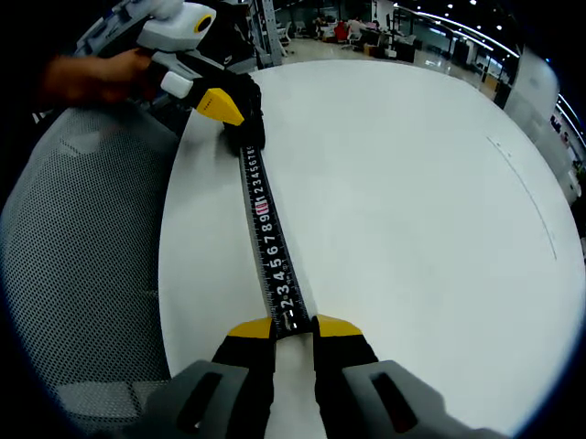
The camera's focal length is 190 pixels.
am i right that the surface at (176, 168) is further from camera than the part-drawn blade at (267, 230) yep
Need depth of the surface at (180, 219) from the camera. Tell me briefly. 18.0 cm, roughly.
What's nearer the camera in this picture, the surface at (285, 277) or the surface at (343, 131)? Tell me briefly. The surface at (285, 277) is nearer the lens.
